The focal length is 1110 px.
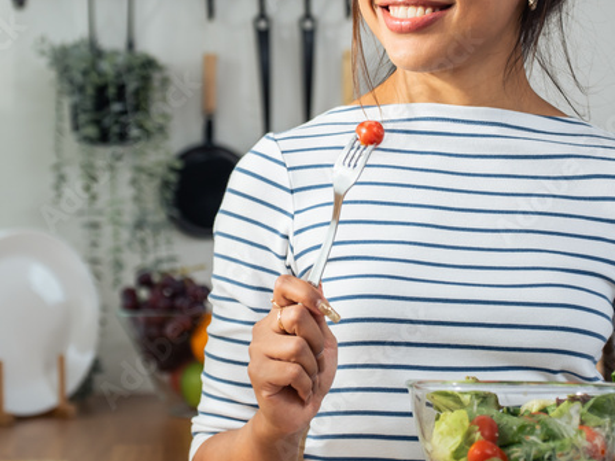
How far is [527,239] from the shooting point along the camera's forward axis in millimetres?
795

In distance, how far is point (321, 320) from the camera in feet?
2.26

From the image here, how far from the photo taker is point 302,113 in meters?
1.95

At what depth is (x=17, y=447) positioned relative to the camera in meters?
1.47

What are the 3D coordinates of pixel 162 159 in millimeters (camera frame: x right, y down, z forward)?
(-251, -122, 1902)

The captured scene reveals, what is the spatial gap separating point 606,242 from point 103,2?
1312 mm

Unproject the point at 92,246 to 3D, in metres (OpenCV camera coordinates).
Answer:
(-0.37, 0.03, 1.90)

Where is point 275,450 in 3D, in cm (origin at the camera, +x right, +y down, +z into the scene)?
(-2, 15, 75)

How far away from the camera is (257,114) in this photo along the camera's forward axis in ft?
6.42

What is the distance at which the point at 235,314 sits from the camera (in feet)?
2.65

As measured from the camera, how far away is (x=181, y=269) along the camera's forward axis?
5.74ft

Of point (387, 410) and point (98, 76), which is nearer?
point (387, 410)

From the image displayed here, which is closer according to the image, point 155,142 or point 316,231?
point 316,231

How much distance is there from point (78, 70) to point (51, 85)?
10 cm

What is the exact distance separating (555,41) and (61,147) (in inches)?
33.5

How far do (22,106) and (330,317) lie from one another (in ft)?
4.30

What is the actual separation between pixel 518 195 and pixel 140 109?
1.16 metres

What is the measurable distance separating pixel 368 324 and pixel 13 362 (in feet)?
3.42

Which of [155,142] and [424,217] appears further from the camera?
[155,142]

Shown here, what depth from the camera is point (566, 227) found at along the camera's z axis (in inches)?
31.5
